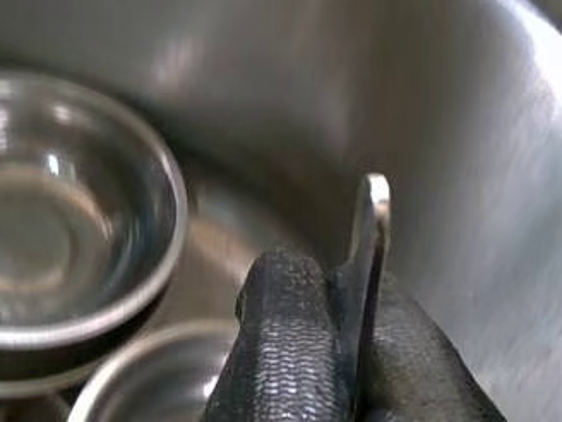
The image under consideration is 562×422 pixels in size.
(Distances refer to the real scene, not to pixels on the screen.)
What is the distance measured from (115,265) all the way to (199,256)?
0.046 m

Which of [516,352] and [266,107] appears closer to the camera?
[516,352]

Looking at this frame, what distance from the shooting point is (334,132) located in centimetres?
34.1

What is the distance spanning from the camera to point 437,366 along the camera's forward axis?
0.215ft

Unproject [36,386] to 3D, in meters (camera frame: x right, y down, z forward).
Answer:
(-0.107, 0.077, 0.300)

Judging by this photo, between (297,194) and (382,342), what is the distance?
0.993 feet

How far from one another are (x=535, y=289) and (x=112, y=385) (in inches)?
7.04

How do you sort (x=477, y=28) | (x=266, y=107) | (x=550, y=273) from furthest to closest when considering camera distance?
(x=266, y=107)
(x=477, y=28)
(x=550, y=273)

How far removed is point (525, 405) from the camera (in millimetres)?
232

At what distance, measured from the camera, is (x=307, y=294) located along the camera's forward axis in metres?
0.075

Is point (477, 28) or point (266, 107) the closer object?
point (477, 28)

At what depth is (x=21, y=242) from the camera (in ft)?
1.174

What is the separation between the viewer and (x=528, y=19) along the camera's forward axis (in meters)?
0.283

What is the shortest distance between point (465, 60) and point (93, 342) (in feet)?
0.661

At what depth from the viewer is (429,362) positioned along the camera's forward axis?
66 mm

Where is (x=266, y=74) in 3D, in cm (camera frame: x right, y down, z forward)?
(-0.7, -6.8, 35.1)

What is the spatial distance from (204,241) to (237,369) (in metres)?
0.317

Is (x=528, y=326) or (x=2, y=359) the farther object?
(x=2, y=359)

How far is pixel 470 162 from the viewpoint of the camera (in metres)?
0.282

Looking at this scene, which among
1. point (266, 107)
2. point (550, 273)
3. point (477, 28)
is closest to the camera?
point (550, 273)

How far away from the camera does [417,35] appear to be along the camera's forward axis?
299 mm

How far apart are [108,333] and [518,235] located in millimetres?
184

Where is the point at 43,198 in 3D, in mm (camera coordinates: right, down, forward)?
(-129, -7, 374)
